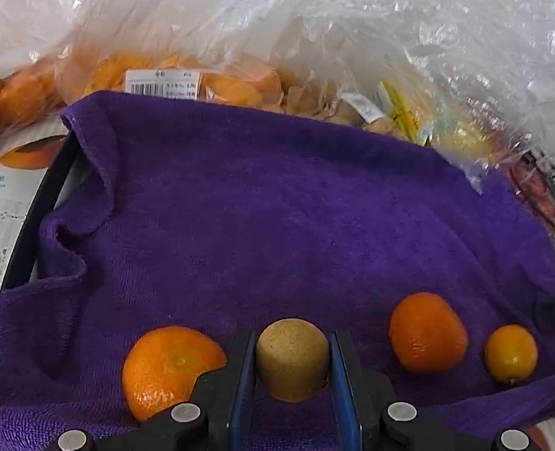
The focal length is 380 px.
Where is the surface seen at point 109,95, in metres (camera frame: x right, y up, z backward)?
(-0.108, 0.084, -0.215)

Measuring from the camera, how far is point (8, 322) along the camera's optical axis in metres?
0.107

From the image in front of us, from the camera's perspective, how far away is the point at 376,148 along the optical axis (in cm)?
27.4

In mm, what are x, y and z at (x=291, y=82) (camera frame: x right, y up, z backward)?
(10, 108, -269)

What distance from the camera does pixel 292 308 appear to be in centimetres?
18.4

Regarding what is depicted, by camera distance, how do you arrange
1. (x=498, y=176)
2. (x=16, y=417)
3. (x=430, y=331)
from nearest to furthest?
(x=16, y=417) < (x=430, y=331) < (x=498, y=176)

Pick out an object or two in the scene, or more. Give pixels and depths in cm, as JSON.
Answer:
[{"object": "black tray", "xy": [51, 188], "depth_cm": 16.4}, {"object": "small yellow citrus", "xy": [511, 353], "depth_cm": 16.7}, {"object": "purple towel", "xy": [274, 225], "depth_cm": 22.2}, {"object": "big orange", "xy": [167, 368], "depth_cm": 11.5}, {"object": "brown kiwi", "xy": [292, 362], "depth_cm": 10.5}]

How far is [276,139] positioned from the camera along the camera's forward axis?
0.258m

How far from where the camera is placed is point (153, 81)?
24.0cm

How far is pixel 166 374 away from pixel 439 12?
0.236 m

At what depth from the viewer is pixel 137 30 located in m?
0.198

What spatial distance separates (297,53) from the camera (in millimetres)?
246

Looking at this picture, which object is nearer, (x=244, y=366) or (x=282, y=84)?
(x=244, y=366)

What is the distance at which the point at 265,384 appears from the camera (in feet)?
0.361

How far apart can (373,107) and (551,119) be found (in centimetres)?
15.9

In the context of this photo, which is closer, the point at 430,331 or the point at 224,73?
the point at 430,331

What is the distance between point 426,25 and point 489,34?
0.159 feet

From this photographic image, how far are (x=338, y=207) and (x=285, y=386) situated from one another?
160 mm
